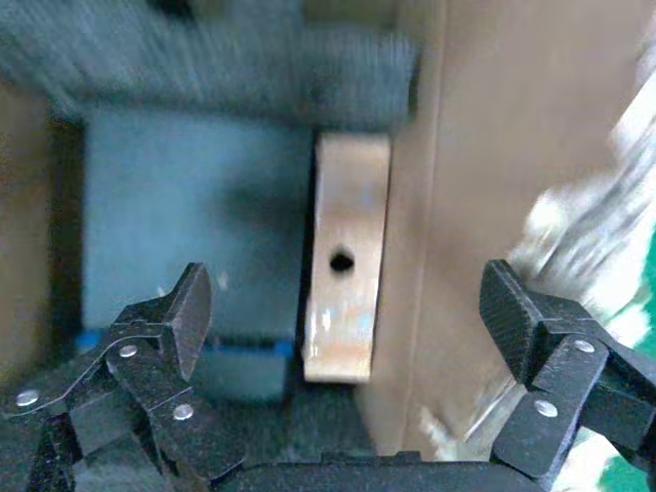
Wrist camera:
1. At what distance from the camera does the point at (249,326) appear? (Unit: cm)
34.9 cm or so.
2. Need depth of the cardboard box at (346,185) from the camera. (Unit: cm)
I'd say 31.4 cm.
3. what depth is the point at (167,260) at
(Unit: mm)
331 mm, roughly.
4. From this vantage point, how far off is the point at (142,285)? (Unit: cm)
The depth is 33.2 cm.
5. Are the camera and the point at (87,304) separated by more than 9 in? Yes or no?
Yes.
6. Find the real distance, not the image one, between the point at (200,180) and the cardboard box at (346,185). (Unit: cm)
Around 10.7 cm.
